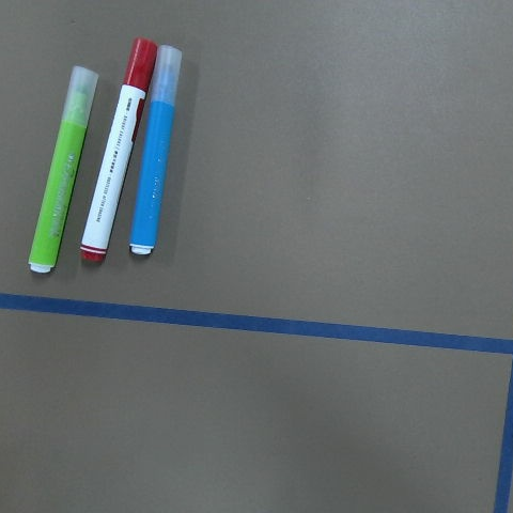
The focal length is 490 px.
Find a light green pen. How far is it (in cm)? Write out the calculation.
Location: (84, 79)
Edge pixels: (39, 271), (86, 68)
Size in the image = √((86 - 39)² + (271 - 68)²) = 208 px
Real size ≈ 13.5 cm
Depth = focal length · real size / size in the image = 490 · 13.5 / 208 = 31.8 cm
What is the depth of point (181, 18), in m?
0.327
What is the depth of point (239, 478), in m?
0.339
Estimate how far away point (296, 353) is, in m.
0.338
